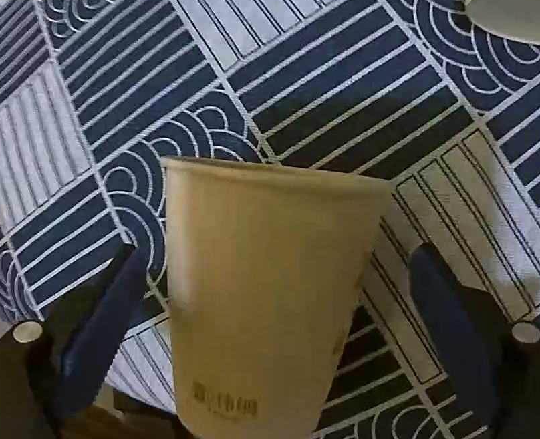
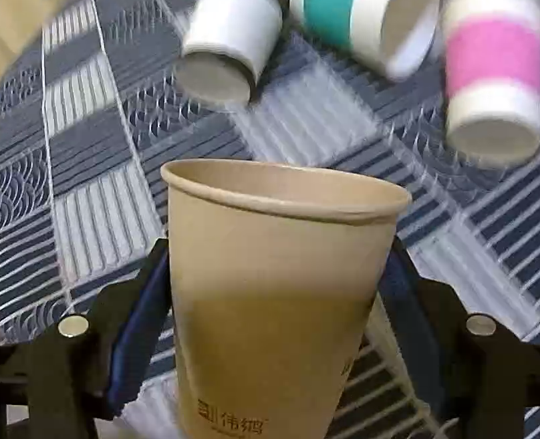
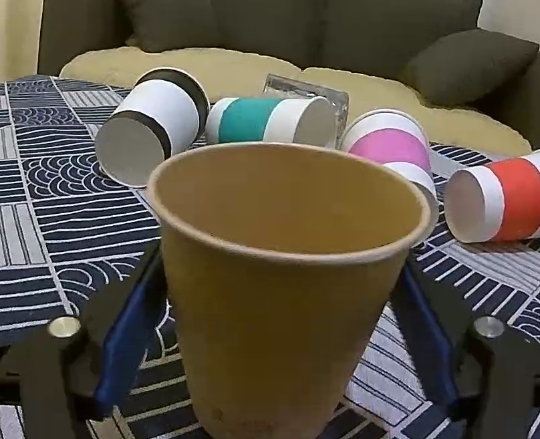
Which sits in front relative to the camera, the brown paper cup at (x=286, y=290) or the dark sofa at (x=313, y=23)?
The brown paper cup

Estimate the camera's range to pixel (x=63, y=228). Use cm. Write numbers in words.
Twenty-two centimetres

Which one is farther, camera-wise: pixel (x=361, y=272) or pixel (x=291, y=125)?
Pixel (x=291, y=125)

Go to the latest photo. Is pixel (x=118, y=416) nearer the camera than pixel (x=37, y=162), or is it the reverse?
Pixel (x=118, y=416)

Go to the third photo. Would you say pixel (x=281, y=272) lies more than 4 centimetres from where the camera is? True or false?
True

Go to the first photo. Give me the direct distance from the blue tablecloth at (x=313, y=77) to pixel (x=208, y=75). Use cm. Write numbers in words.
Five centimetres

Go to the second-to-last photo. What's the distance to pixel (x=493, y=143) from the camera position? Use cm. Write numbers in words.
Twenty centimetres

